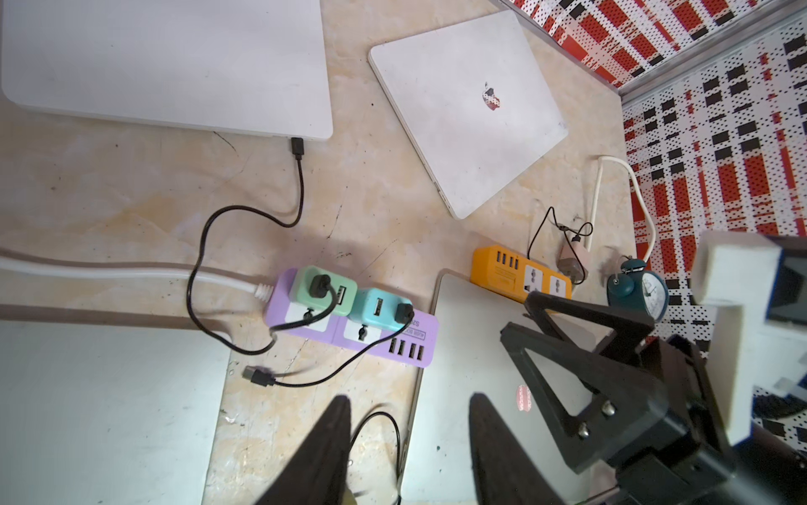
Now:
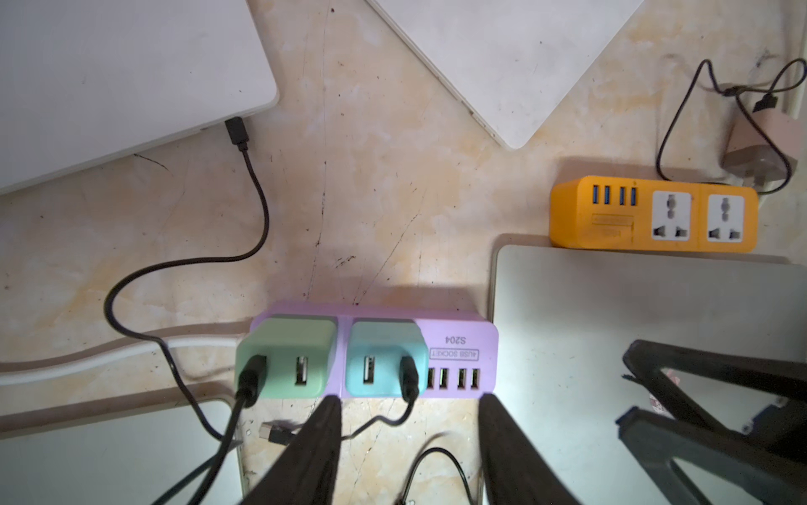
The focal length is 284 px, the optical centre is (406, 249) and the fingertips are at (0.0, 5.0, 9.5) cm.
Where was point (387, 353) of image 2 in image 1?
[390, 300]
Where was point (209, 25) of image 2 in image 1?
[301, 81]
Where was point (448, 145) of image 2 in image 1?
[422, 204]
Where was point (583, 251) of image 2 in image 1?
[487, 290]
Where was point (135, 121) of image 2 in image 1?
[228, 113]
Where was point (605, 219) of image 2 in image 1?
[502, 272]
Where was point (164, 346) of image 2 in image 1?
[193, 276]
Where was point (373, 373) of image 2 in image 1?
[380, 310]
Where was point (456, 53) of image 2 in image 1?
[437, 155]
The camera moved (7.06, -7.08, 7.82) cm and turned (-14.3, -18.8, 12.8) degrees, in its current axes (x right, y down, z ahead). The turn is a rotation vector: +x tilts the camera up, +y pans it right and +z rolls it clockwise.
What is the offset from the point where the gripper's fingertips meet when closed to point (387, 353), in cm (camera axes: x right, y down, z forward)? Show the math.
Match in image 1: (390, 300)
Lens distortion: small
Without the rotation = (390, 300) rotated by (14.3, 18.8, -12.8) degrees = (489, 221)
Disparity in y = 221 - 353 = -132 px
Pixels from centre = 221 - 249 = -28 px
Depth = (focal length * move down - pixels from centre * move ahead) / disparity = (284 * (-7.08) - (-28) * 7.82) / (-132) = (-2010.72 - (-218.96)) / (-132) = -1791.76 / (-132) = 13.6 cm
Right of the camera ≈ -0.9 cm
Down from the camera ≈ 4.7 cm
From the fingertips = (right, down, depth) - fingertips = (-0.9, 4.7, 13.6) - (0.0, 5.0, 9.5) = (-0.9, -0.3, 4.1) cm
Would the fingertips close on that exact spot? no
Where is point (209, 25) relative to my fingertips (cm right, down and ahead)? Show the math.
Match in image 1: (301, 81)
Lens distortion: small
Without the rotation = (301, 81) rotated by (14.3, 18.8, -12.8) degrees = (343, 12)
Disparity in x = 343 - 209 = 134 px
Pixels from centre = 343 - 406 = -63 px
Depth = (focal length * move right - pixels from centre * move ahead) / disparity = (284 * 7.06 - (-63) * 7.82) / 134 = (2005.04 - (-492.66)) / 134 = 2497.7 / 134 = 18.6 cm
Right of the camera ≈ -12.9 cm
Down from the camera ≈ -13.7 cm
From the fingertips = (right, down, depth) - fingertips = (-12.9, -13.7, 18.6) - (0.0, 5.0, 9.5) = (-12.9, -18.7, 9.1) cm
Would the fingertips close on that exact spot? no
